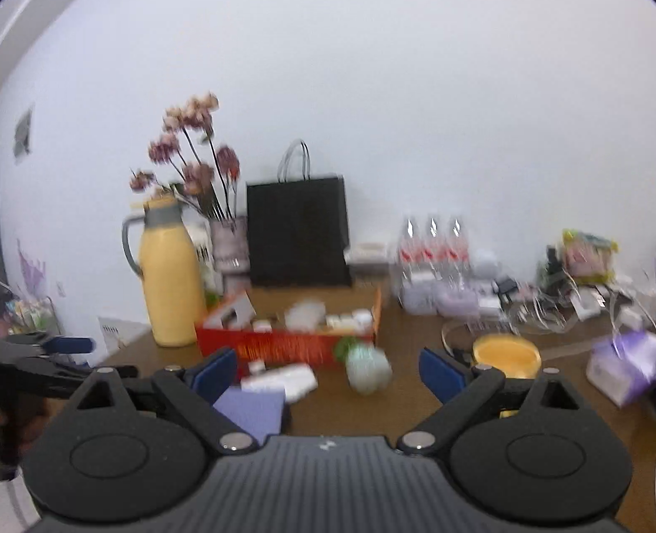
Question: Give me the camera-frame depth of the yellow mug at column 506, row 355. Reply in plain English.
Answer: Approximately 364 mm.

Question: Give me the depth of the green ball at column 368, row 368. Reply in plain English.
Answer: Approximately 414 mm.

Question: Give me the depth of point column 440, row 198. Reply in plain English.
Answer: Approximately 757 mm.

